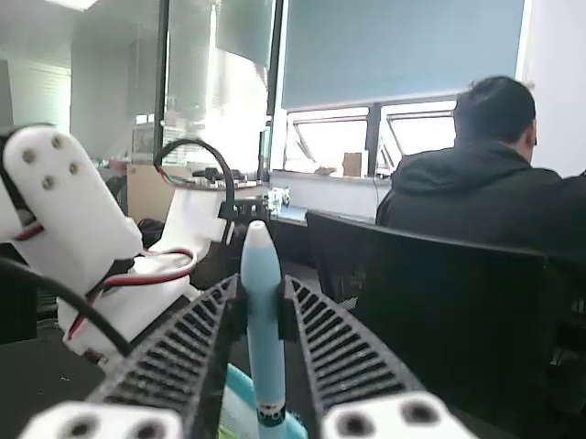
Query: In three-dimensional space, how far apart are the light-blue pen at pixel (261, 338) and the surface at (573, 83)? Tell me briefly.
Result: ~75.5 inches
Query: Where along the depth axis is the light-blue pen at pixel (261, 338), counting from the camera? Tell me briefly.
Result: Somewhere near 5.3 inches.
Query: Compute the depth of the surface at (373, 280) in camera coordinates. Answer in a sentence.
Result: The surface at (373, 280) sits about 30.3 inches away.
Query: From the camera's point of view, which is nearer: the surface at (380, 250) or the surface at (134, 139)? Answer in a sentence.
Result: The surface at (380, 250) sits closer.
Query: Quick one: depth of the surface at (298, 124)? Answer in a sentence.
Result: I'd say 97.1 inches.
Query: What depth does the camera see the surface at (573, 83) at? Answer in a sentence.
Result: I'd estimate 63.0 inches.
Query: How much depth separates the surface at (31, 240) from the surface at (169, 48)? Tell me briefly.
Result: 83.0 inches behind.
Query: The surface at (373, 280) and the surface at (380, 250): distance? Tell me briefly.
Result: Best guess: 2.9 inches.
